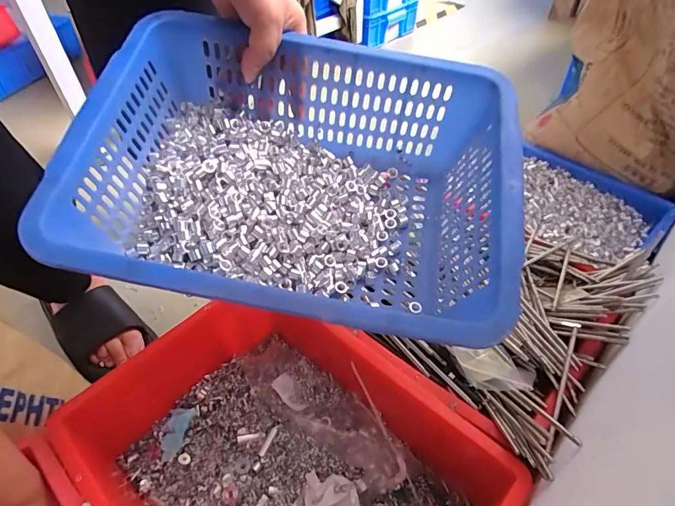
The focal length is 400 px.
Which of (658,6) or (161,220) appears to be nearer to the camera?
(161,220)

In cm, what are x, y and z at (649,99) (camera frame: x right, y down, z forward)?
(49.9, -24.2, 67.6)

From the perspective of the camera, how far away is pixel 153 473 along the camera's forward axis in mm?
475

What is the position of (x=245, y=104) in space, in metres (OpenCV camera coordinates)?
(-0.096, -0.152, 0.436)

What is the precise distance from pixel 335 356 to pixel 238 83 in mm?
350

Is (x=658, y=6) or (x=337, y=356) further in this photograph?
(x=658, y=6)

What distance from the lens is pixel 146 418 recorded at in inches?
19.55

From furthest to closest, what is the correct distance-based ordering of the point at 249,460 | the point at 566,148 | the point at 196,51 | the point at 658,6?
the point at 566,148
the point at 658,6
the point at 249,460
the point at 196,51

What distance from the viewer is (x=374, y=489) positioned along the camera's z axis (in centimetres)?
46.6

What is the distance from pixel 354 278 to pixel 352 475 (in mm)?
250

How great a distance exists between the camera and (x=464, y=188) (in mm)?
386

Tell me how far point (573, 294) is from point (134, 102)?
517mm

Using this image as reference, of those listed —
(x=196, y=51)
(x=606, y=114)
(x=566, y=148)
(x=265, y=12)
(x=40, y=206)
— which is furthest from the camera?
(x=566, y=148)

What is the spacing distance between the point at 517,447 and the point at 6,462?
0.459m

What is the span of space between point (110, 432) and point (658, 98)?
0.907m

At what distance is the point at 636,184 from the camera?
2.362 ft

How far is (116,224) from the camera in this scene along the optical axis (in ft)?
1.159

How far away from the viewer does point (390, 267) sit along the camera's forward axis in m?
0.401

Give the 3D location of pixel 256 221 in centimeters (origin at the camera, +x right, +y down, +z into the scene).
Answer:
(-7.7, -2.9, 38.5)

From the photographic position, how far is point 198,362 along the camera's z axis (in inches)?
20.48

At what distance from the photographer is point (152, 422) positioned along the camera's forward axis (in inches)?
20.09

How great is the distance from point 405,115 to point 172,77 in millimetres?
234

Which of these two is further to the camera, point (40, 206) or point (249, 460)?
point (249, 460)
